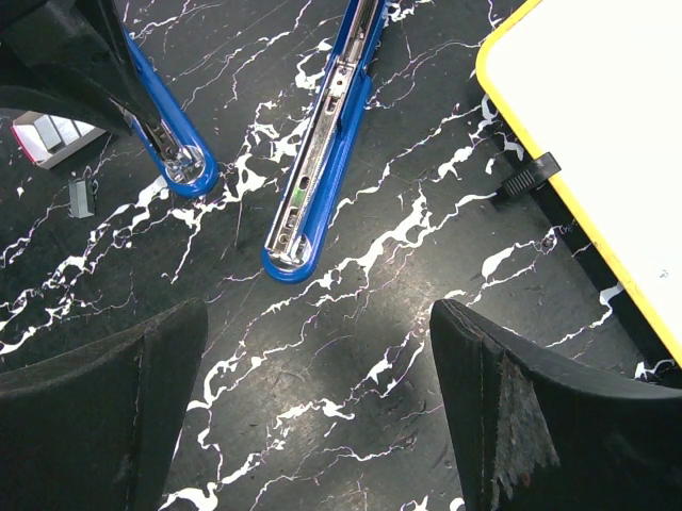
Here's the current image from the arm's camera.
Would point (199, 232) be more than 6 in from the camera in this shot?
Yes
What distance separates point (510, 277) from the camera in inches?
10.4
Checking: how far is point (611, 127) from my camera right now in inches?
8.9
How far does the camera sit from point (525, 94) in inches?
9.6
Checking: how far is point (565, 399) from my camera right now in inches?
2.6
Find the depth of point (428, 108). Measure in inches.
11.3
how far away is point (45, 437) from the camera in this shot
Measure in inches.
2.5
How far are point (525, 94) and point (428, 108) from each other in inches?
2.6
